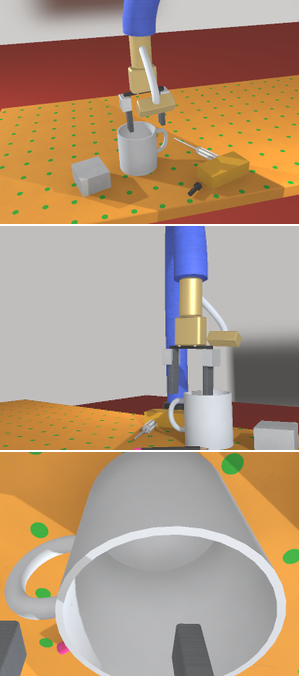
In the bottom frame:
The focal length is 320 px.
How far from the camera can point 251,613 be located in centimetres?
14.9

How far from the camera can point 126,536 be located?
104 millimetres

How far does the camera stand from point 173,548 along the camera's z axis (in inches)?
8.36

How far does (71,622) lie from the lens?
0.14 meters

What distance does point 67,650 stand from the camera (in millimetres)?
260

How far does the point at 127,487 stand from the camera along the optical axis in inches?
5.30

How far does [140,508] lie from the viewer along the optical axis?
115mm

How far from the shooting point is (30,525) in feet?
0.67
